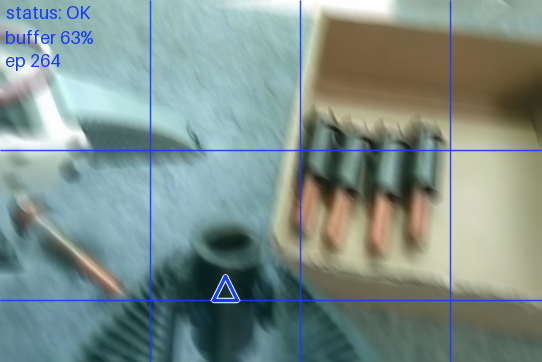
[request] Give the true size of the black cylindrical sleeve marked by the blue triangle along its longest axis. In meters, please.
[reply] The actual length of the black cylindrical sleeve marked by the blue triangle is close to 0.042 m.
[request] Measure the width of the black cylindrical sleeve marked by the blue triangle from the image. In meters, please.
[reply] The black cylindrical sleeve marked by the blue triangle is approximately 0.017 m in width.
